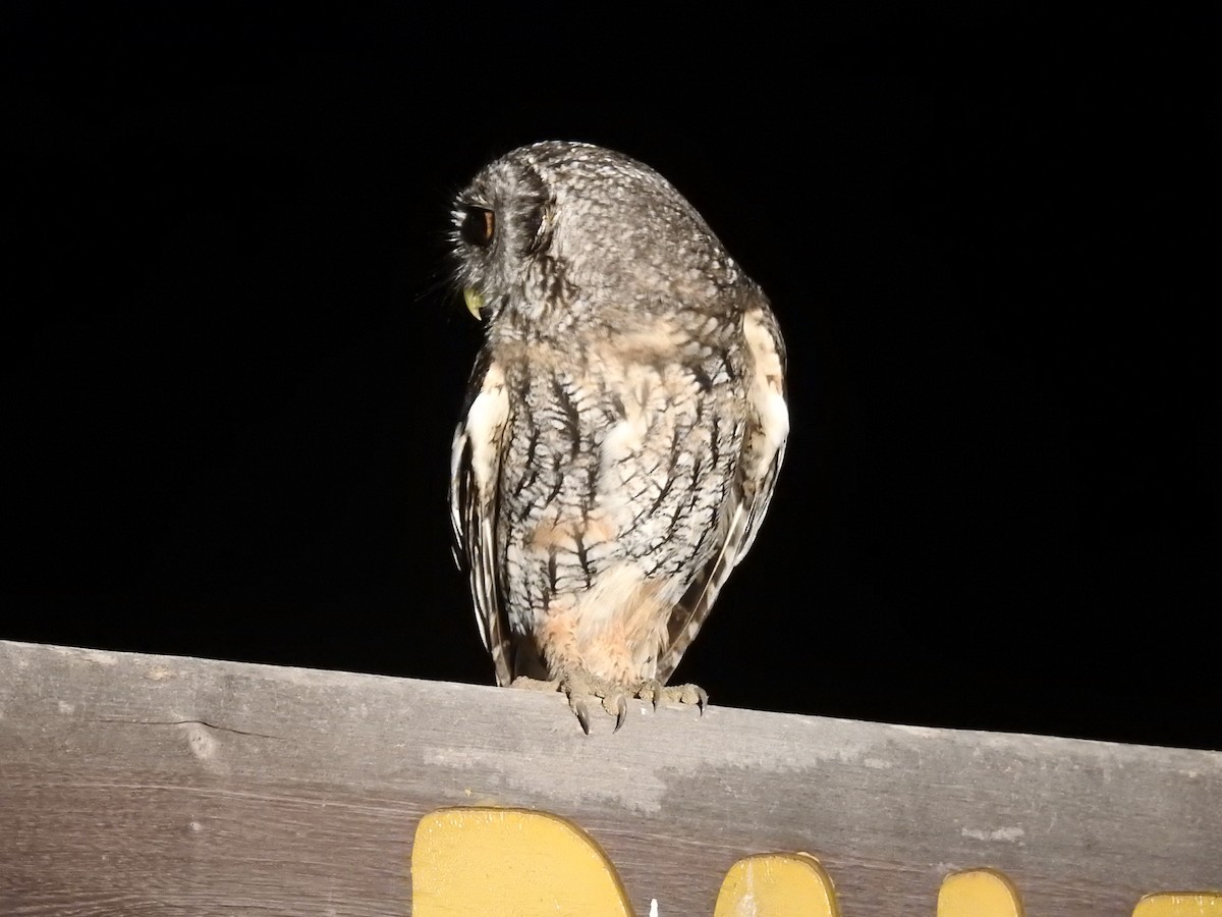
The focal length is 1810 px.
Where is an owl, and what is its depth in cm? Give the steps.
Position in the image: (606, 421)
Edge pixels: (597, 147), (616, 723)
Span in pixels = √((616 − 597)² + (723 − 147)²) = 576 px
Physical span ≈ 20.5 cm
Depth = focal length × physical span ÷ span in pixels = 1810 × 20.5 ÷ 576 = 64.4 cm
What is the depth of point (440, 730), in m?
0.476
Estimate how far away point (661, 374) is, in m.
0.622
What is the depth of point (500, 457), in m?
0.648
